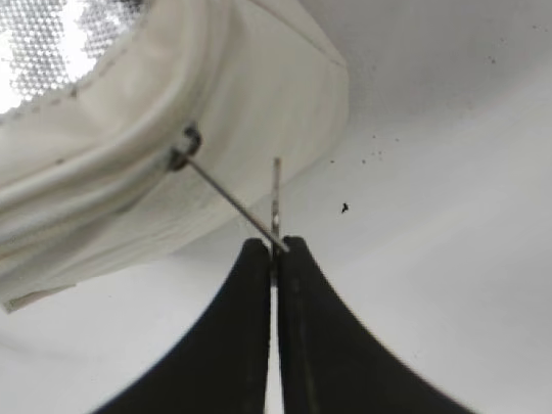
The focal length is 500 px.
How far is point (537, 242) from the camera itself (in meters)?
0.19

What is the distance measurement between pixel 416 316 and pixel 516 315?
36 mm

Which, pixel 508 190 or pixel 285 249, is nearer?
pixel 285 249

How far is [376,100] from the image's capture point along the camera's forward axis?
7.80 inches

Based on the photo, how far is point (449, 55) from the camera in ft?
0.63

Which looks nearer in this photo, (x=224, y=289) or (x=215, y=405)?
(x=215, y=405)

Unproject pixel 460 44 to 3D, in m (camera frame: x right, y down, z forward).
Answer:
(0.071, -0.062, 0.190)

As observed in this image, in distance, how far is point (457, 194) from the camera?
19.2 cm

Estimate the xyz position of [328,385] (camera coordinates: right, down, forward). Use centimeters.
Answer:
(0.7, 2.3, 6.7)

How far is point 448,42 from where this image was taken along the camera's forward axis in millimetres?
191

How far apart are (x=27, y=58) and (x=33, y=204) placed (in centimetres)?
2.7

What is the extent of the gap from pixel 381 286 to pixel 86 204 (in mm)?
133

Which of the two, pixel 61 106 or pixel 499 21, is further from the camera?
pixel 499 21

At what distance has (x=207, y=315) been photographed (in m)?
0.09

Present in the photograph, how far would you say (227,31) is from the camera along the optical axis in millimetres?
91

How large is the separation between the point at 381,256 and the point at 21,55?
14.7cm

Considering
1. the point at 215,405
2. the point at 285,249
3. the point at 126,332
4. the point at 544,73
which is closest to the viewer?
the point at 215,405

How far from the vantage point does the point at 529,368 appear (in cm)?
18.9

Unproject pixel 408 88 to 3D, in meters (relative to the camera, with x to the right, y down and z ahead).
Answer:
(0.052, -0.047, 0.195)

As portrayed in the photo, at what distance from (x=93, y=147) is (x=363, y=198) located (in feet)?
0.43

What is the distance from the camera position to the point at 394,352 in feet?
0.66

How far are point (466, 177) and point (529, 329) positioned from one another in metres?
0.06

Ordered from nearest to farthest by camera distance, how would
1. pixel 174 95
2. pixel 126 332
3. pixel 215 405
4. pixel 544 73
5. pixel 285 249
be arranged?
pixel 215 405 < pixel 174 95 < pixel 285 249 < pixel 544 73 < pixel 126 332
